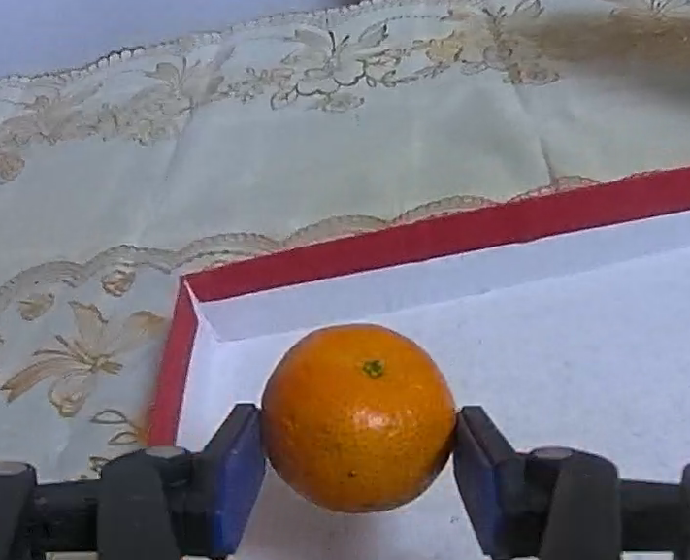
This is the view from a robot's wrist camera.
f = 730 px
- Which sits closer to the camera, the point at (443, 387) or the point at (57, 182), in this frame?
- The point at (443, 387), by the look of it.
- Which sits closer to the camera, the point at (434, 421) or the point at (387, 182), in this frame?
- The point at (434, 421), by the look of it.
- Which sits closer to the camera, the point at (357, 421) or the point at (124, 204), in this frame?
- The point at (357, 421), by the look of it.
